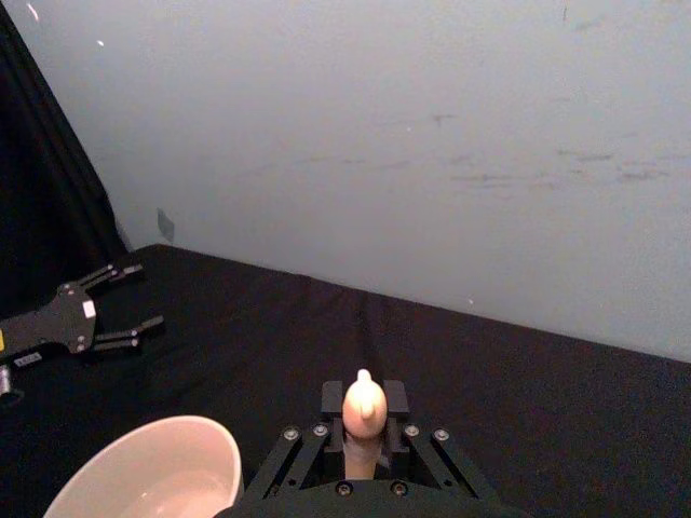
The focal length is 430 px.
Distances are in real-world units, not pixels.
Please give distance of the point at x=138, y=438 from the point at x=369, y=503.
~11.5 in
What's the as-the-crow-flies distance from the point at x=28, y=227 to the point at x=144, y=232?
~8.9 in
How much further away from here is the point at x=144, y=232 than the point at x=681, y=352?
~21.3 in
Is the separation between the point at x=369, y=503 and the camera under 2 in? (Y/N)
N
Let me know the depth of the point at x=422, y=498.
~3.7 in
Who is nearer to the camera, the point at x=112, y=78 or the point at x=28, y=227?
the point at x=112, y=78
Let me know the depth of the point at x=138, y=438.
~12.7 in
